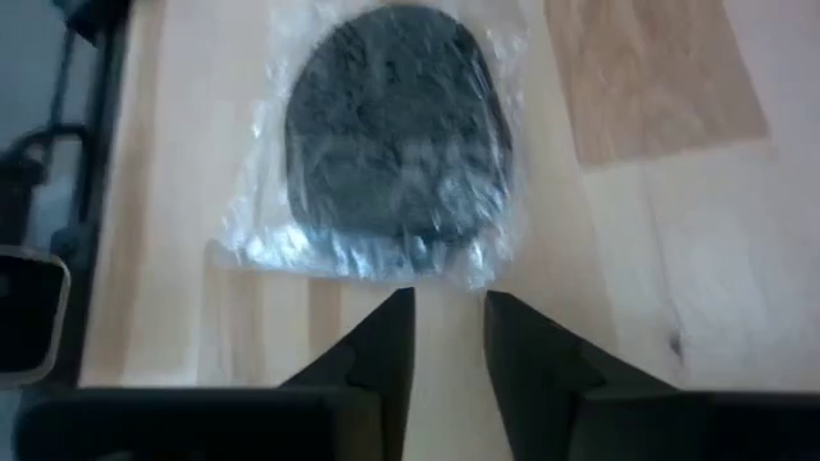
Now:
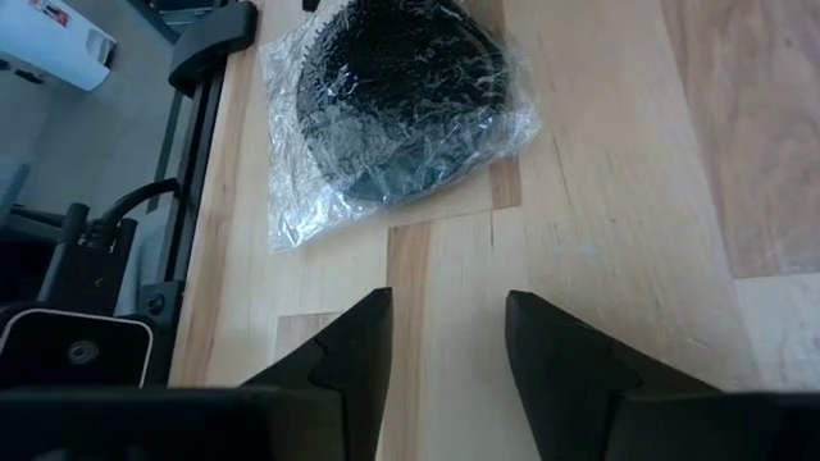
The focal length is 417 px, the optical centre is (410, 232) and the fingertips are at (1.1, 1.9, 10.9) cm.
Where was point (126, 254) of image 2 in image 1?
[27, 195]
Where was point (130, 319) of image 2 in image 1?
[44, 257]
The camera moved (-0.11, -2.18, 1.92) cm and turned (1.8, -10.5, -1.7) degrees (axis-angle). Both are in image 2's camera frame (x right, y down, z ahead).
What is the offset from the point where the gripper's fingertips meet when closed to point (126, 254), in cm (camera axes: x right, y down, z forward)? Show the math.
Match in image 1: (27, 195)
Lens distortion: small
With the camera's turn undone = (27, 195) rotated by (-1.8, 10.5, 1.7) degrees = (150, 203)
Shift in y = 203 - 254 = -51 px
Pixels from centre = 203 - 232 = -29 px
Depth = (focal length * move down - pixels from centre * move ahead) / shift = (417 * (-2.18) - (-29) * 1.92) / (-51) = (-909.06 - (-55.68)) / (-51) = -853.38 / (-51) = 16.7 cm
Right of the camera = (x - centre x) * depth / focal length = (126 - 410) * 16.7 / 417 = -11.4 cm
Down from the camera = (y - centre y) * depth / focal length = (254 - 232) * 16.7 / 417 = 0.9 cm
Offset = (right, down, depth) - fingertips = (-11.4, 0.9, 16.7) - (1.1, 1.9, 10.9) = (-12.5, -1.0, 5.8) cm
Between the fingers? no
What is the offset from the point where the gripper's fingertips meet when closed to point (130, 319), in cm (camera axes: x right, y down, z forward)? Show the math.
Match in image 1: (44, 257)
Lens distortion: small
With the camera's turn undone = (44, 257) rotated by (-1.8, 10.5, 1.7) degrees = (161, 258)
Shift in y = 258 - 319 = -61 px
Pixels from centre = 258 - 232 = 26 px
Depth = (focal length * move down - pixels from centre * move ahead) / shift = (417 * (-2.18) - 26 * 1.92) / (-61) = (-909.06 - 49.92) / (-61) = -958.98 / (-61) = 15.7 cm
Right of the camera ~ -10.7 cm
Down from the camera ~ 3.3 cm
Offset = (right, down, depth) - fingertips = (-10.7, 3.3, 15.7) - (1.1, 1.9, 10.9) = (-11.8, 1.4, 4.8) cm
Between the fingers? no
